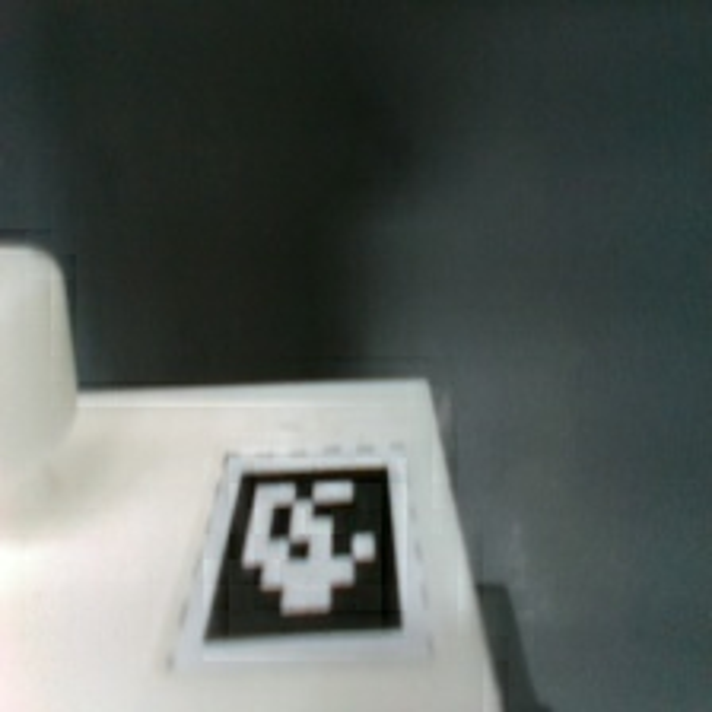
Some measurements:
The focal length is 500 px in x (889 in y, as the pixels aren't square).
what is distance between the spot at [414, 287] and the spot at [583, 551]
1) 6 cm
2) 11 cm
1)
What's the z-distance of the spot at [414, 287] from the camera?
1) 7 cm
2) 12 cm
2)
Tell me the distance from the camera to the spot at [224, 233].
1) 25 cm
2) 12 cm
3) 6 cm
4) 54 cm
2)
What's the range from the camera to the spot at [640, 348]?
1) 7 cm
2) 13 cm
2)
